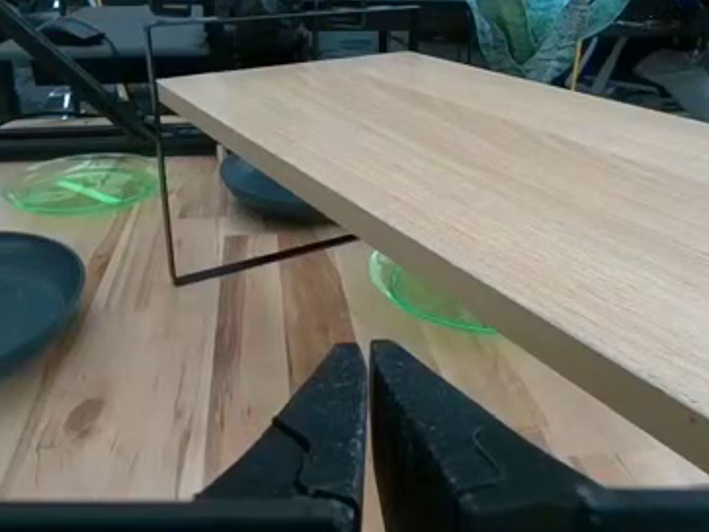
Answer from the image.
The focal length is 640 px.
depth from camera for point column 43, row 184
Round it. ~63 centimeters.
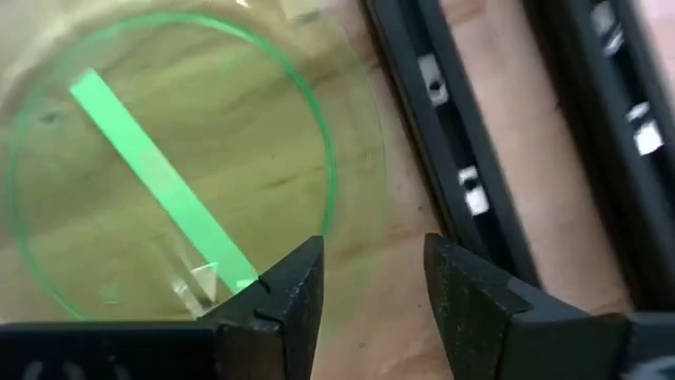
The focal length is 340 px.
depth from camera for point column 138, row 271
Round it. ~13 centimeters.
